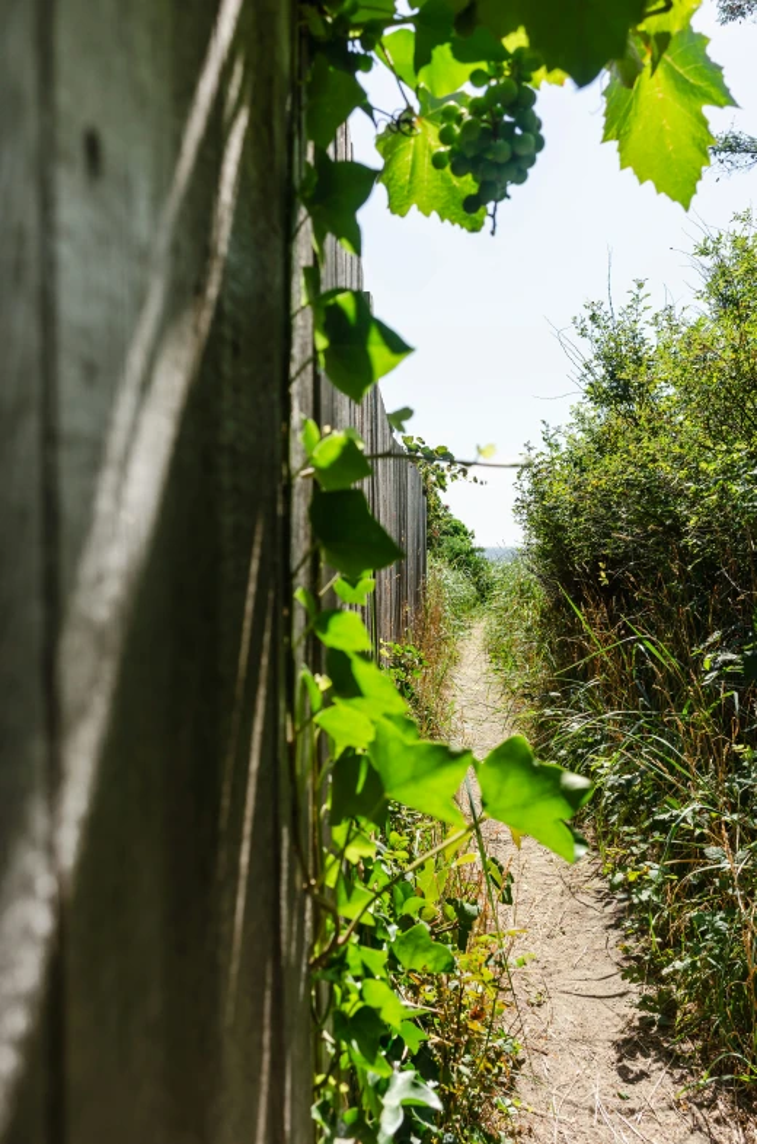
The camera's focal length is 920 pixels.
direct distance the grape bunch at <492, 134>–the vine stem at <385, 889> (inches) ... 20.6
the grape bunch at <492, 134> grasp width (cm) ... 7.2
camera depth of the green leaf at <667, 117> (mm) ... 712
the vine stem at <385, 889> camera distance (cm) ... 60.6
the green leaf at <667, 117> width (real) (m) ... 0.081
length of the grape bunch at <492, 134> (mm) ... 117
